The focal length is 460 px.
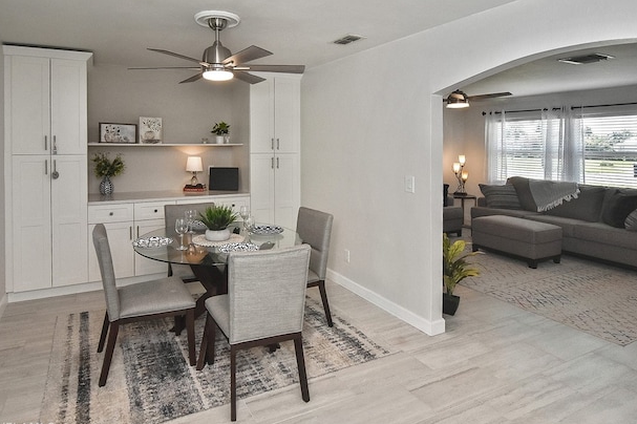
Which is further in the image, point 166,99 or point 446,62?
point 166,99

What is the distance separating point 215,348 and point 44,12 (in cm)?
256

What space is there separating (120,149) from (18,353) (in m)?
2.63

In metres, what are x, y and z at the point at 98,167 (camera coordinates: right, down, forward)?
(-2.34, -0.47, 4.85)

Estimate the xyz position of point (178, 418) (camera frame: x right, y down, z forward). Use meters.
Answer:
(-0.74, 1.09, 2.41)

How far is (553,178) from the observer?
755 centimetres

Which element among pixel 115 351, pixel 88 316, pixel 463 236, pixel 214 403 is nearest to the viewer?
pixel 214 403

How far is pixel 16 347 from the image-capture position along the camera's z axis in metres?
3.22

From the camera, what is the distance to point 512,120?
8.07 m

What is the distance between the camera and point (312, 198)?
5219 mm

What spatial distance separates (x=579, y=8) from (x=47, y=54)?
13.6 ft

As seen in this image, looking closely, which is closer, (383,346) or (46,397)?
(46,397)

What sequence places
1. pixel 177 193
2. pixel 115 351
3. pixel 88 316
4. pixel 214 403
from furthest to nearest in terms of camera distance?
pixel 177 193 → pixel 88 316 → pixel 115 351 → pixel 214 403

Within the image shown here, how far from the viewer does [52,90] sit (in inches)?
163

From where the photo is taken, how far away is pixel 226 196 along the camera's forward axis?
505 centimetres

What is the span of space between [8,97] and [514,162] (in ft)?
24.5

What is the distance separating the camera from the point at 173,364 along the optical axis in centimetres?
298

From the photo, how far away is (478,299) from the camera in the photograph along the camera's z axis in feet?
14.2

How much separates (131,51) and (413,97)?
263 centimetres

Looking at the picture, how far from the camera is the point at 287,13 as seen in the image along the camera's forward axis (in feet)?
9.85

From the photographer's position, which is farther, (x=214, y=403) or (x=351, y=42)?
(x=351, y=42)

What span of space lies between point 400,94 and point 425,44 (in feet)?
1.44

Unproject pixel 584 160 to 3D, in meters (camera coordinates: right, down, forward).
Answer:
(4.14, -0.81, 7.14)
